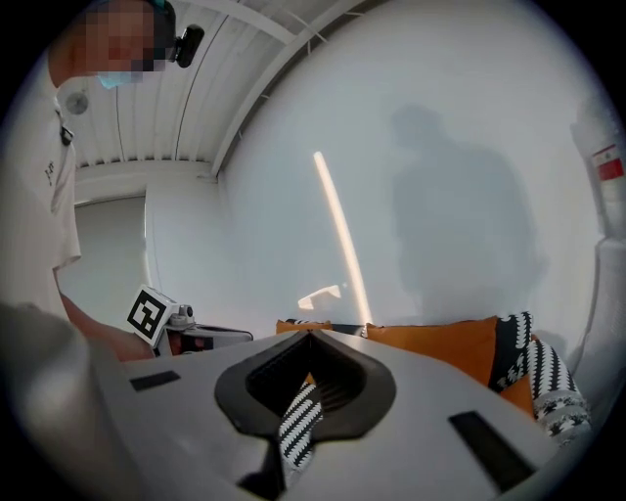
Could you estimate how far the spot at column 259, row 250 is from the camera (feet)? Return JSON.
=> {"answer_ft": 4.5}
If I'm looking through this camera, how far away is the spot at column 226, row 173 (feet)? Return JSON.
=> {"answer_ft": 5.8}
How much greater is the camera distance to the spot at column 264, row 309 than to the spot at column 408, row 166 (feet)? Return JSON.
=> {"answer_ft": 3.3}
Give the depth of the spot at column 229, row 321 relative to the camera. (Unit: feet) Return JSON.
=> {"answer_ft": 5.4}
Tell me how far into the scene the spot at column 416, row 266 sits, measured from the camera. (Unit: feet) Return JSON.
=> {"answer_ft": 1.8}
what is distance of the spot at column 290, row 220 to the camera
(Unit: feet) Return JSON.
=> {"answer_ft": 3.4}
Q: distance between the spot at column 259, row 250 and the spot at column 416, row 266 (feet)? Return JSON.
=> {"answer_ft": 4.2}
